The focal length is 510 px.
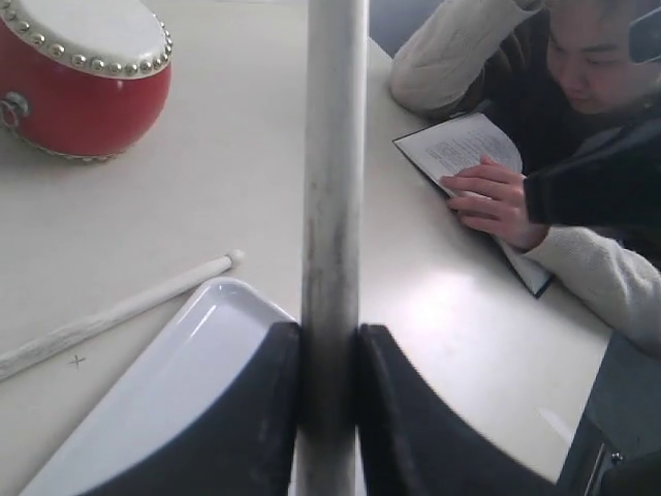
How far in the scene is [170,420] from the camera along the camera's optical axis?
12.95 inches

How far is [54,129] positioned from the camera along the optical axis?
378mm

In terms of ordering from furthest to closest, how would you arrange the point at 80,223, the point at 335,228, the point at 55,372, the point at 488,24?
the point at 488,24
the point at 80,223
the point at 55,372
the point at 335,228

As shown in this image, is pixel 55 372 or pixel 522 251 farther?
pixel 522 251

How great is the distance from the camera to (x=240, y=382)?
8.8cm

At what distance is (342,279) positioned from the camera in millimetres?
105

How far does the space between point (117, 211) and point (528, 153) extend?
0.685 m

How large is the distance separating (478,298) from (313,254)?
51.1 centimetres

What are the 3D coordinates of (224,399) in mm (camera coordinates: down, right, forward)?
(28, -17, 83)

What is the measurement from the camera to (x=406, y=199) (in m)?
0.638

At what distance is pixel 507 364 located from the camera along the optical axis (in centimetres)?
53.4

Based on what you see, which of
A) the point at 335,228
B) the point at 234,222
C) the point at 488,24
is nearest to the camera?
the point at 335,228

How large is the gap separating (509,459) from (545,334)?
23.23 inches

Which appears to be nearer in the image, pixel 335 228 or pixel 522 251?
pixel 335 228

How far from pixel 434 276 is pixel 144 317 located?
321 millimetres

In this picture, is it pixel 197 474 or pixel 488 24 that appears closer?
pixel 197 474

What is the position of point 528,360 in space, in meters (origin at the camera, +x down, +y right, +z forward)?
(0.146, 0.217, 0.556)

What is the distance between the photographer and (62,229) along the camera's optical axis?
14.77 inches

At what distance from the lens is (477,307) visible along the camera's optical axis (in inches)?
22.46

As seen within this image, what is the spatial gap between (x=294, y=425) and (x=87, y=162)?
1.272 feet

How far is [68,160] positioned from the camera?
41.7cm

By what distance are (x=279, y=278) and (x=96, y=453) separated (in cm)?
19.8

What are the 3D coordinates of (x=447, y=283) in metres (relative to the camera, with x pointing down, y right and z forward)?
(0.066, 0.134, 0.571)
